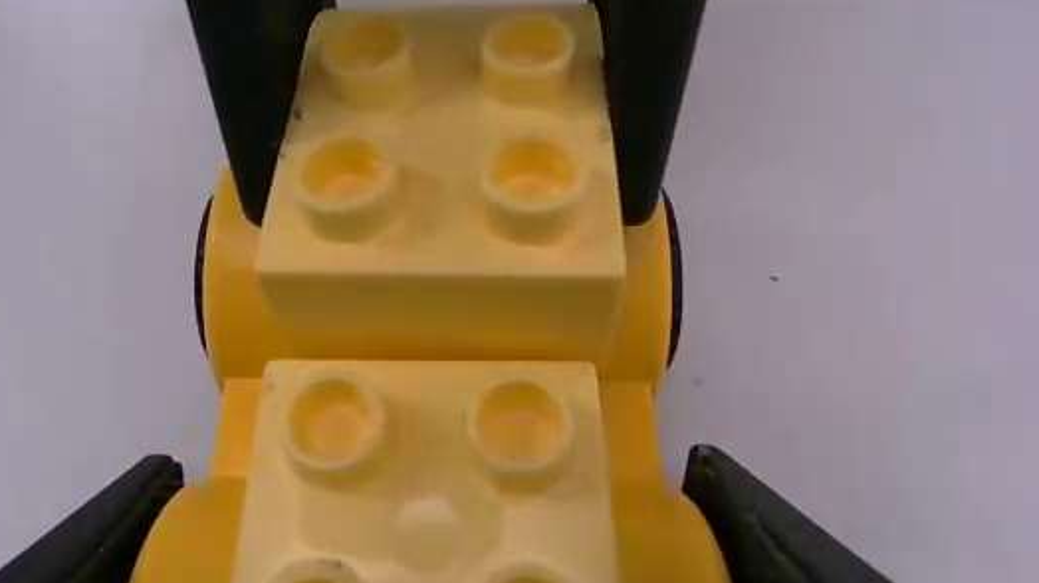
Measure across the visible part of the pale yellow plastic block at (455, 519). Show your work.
Physical size ~ 3.1 cm
Opposite edges: (244, 519), (611, 519)
Apparent size = 611 - 244 = 367 px
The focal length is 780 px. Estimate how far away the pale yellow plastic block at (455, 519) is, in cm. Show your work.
Distance from the camera = focal length * physical size / apparent size = 780 * 3.1 / 367 = 6.6 cm
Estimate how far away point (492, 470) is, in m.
0.066
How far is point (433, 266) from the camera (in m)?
0.070
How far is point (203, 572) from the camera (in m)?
0.069
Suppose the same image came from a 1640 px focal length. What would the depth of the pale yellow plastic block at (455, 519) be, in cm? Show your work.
Distance from the camera = focal length * physical size / apparent size = 1640 * 3.1 / 367 = 13.9 cm
